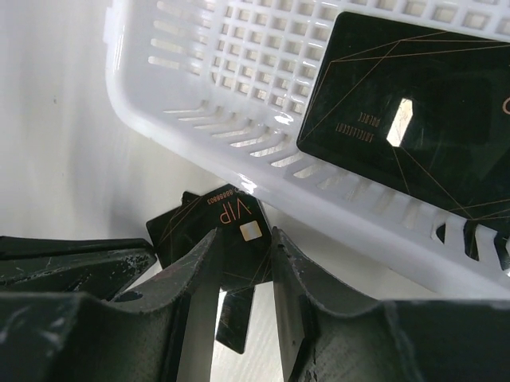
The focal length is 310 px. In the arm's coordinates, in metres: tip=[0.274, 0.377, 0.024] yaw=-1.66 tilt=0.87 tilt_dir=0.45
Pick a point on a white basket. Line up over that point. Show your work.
White basket: pixel (211, 77)
Where the gripper would land: (255, 232)
Offset right in the picture ≈ -0.023 m
Offset up in the picture ≈ 0.075 m
Picture right, in the arm's axes = (cos(yaw), sin(yaw)) = (cos(-1.66), sin(-1.66)) = (-0.089, -0.996)
Picture up, in the arm's axes = (-sin(yaw), cos(yaw)) = (0.996, -0.089)
Move = offset right · picture right + offset up · picture up = -0.023 · (-0.089, -0.996) + 0.075 · (0.996, -0.089) = (0.077, 0.016) m
Target = tip + move = (0.274, 0.377) + (0.077, 0.016) = (0.351, 0.393) m
Distance to move = √(0.077² + 0.016²) = 0.079 m
Lined up before moving (within 0.02 m)? 0.079 ≥ 0.02, so no
